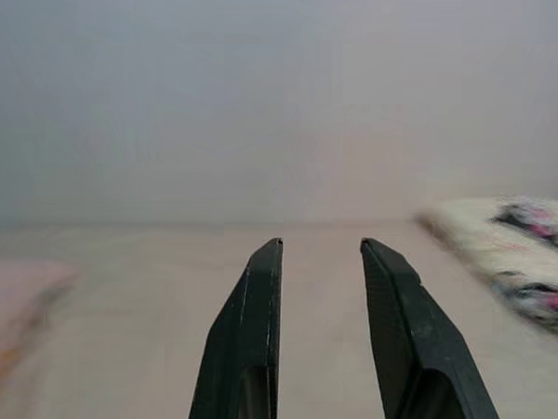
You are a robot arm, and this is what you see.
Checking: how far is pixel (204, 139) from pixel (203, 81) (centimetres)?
13.6 cm
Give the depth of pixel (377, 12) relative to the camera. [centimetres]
85.9 cm
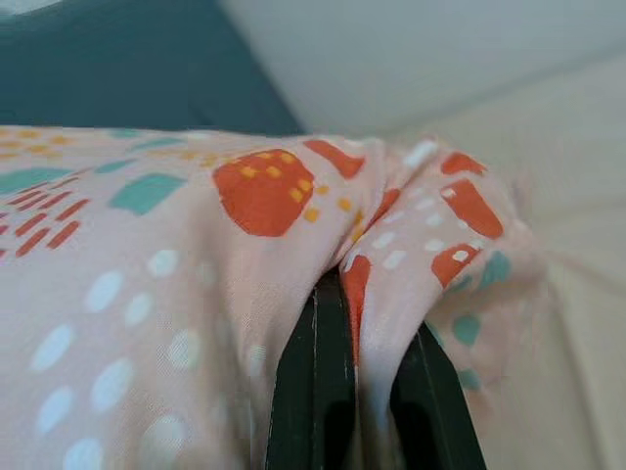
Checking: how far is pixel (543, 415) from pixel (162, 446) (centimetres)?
32.0 cm
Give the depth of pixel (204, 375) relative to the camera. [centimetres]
7.1 cm
